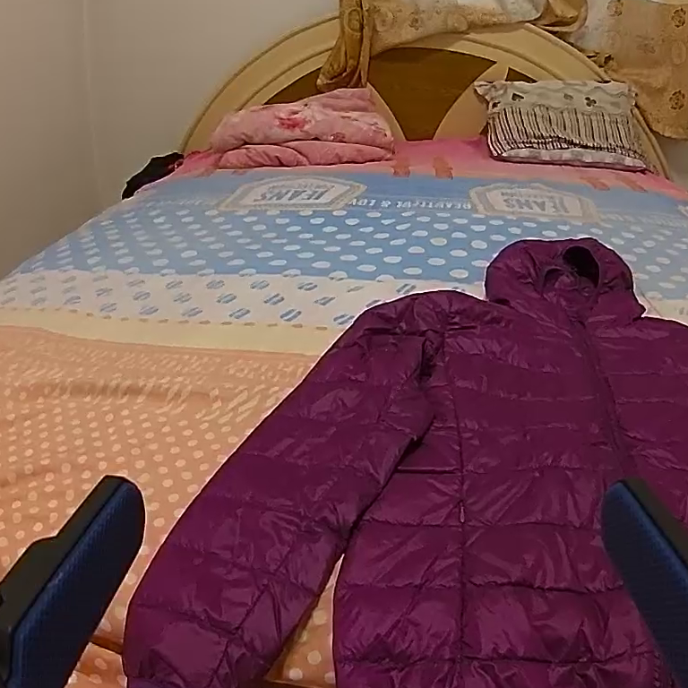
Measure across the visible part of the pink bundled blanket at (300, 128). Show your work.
Physical size ~ 53.8 cm
Opposite edges: (214, 133), (388, 124)
Apparent size = sqrt((388 - 214)**2 + (133 - 124)**2) = 174 px
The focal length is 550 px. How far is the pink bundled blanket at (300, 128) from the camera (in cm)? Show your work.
Depth = focal length * physical size / apparent size = 550 * 53.8 / 174 = 170.1 cm
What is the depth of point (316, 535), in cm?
37.7
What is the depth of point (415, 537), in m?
0.377
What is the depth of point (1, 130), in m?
1.588
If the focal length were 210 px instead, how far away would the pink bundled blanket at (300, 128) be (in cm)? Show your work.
Depth = focal length * physical size / apparent size = 210 * 53.8 / 174 = 64.9 cm
